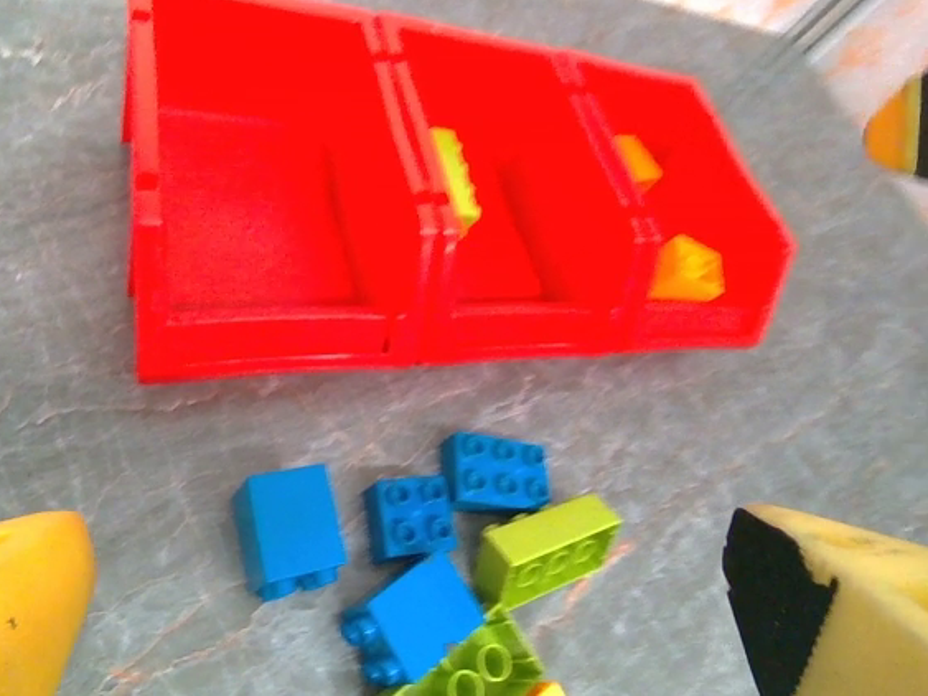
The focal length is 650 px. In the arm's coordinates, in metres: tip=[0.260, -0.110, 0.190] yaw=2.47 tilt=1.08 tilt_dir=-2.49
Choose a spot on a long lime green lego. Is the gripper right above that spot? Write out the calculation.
Long lime green lego: at (538, 554)
Where the gripper would land: (202, 650)
Error right in the picture: about 0.124 m
Error up in the picture: about 0.036 m
Picture right, in the arm's axes = (cos(yaw), sin(yaw)) = (cos(2.47), sin(2.47)) = (-0.783, 0.622)
Picture up, in the arm's axes = (-sin(yaw), cos(yaw)) = (-0.622, -0.783)
Move = error right * picture right + error up * picture up = 0.124 * (-0.783, 0.622) + 0.036 * (-0.622, -0.783) = (-0.119, 0.049) m
Target = tip + move = (0.260, -0.110) + (-0.119, 0.049) = (0.141, -0.061) m
Distance to move = sqrt((-0.119)^2 + 0.049^2) = 0.129 m
Lined up (within 0.02 m)? 0.129 >= 0.02, so no
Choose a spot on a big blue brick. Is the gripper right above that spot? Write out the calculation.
Big blue brick: at (284, 513)
Where the gripper would land: (202, 650)
Error right in the picture: about 0.019 m
Error up in the picture: about 0.044 m
Picture right, in the arm's axes = (cos(yaw), sin(yaw)) = (cos(2.47), sin(2.47)) = (-0.783, 0.622)
Picture up, in the arm's axes = (-sin(yaw), cos(yaw)) = (-0.622, -0.783)
Move = error right * picture right + error up * picture up = 0.019 * (-0.783, 0.622) + 0.044 * (-0.622, -0.783) = (-0.042, -0.023) m
Target = tip + move = (0.260, -0.110) + (-0.042, -0.023) = (0.218, -0.133) m
Distance to move = sqrt((-0.042)^2 + (-0.023)^2) = 0.048 m
Lined up (within 0.02 m)? 0.048 >= 0.02, so no
